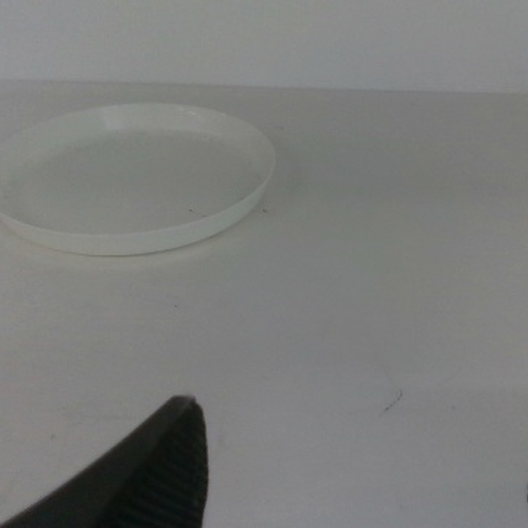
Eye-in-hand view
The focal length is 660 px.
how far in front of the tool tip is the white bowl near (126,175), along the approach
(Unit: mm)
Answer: 360 millimeters
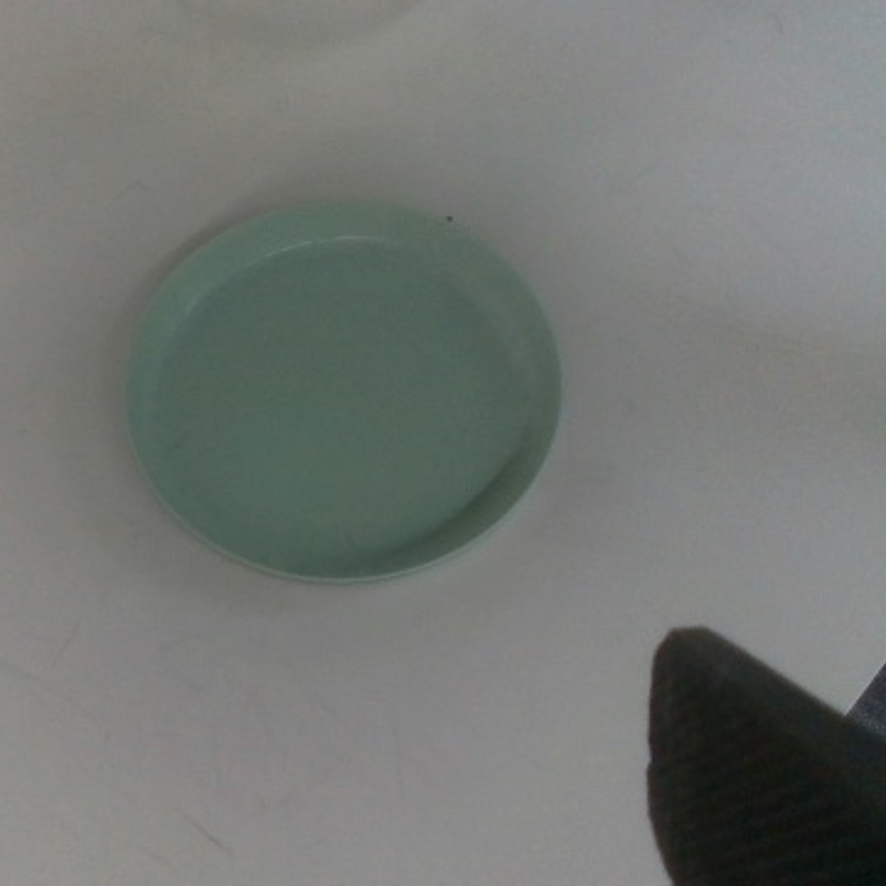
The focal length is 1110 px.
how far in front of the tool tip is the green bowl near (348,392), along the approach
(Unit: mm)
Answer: 380 millimeters
